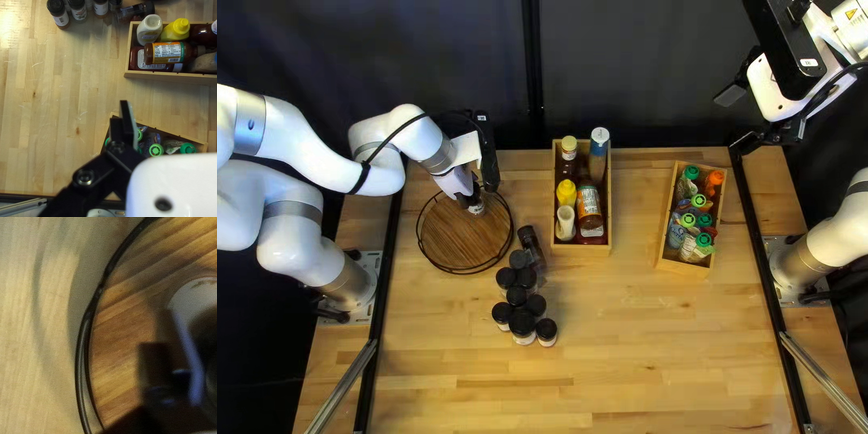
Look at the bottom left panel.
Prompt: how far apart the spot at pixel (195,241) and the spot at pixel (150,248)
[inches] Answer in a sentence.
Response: The segment joining the spot at pixel (195,241) and the spot at pixel (150,248) has a length of 1.0 inches.

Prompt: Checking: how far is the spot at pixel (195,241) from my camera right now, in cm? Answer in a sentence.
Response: Measured from the camera, the spot at pixel (195,241) is 24.8 centimetres away.

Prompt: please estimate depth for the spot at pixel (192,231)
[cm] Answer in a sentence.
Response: The spot at pixel (192,231) appears at a camera distance of 24.6 centimetres.

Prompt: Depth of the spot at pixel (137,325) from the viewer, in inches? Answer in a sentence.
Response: The spot at pixel (137,325) appears at a camera distance of 10.3 inches.

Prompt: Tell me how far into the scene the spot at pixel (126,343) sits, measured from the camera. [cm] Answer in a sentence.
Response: Along the camera's viewing axis, the spot at pixel (126,343) is 26.4 centimetres out.

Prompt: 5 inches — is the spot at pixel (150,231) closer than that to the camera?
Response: no

